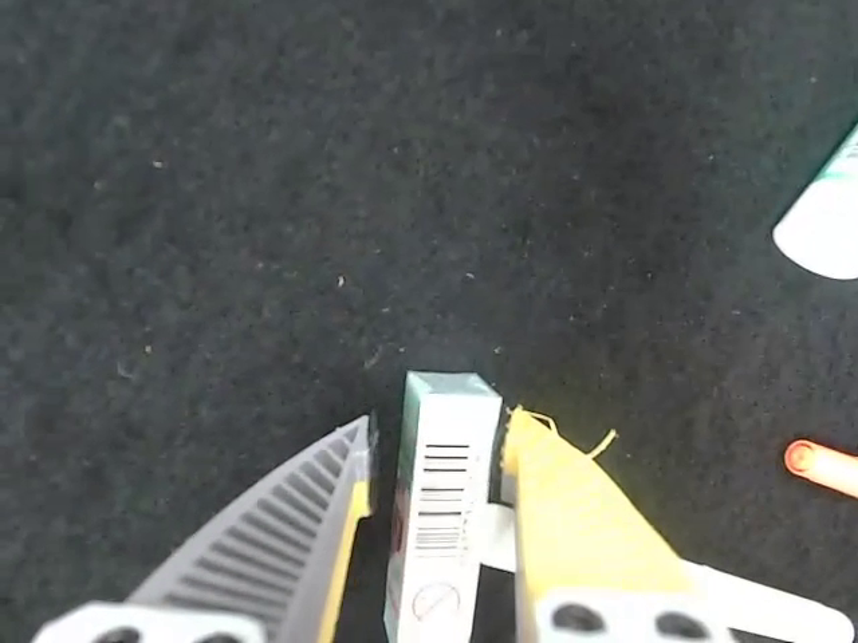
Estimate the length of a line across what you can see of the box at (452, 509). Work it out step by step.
True size ≈ 1.8 cm
Edges: (395, 504), (484, 513)
Apparent size = sqrt((484 - 395)^2 + (513 - 504)^2) = 89 px
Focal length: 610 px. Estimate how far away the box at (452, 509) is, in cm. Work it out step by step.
Distance = focal length * true size / apparent size = 610 * 1.8 / 89 = 12.3 cm
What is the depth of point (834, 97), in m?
0.152
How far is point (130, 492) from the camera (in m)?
0.119
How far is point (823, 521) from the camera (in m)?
0.187
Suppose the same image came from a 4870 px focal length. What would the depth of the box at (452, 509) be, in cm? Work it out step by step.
Distance = focal length * true size / apparent size = 4870 * 1.8 / 89 = 98.5 cm
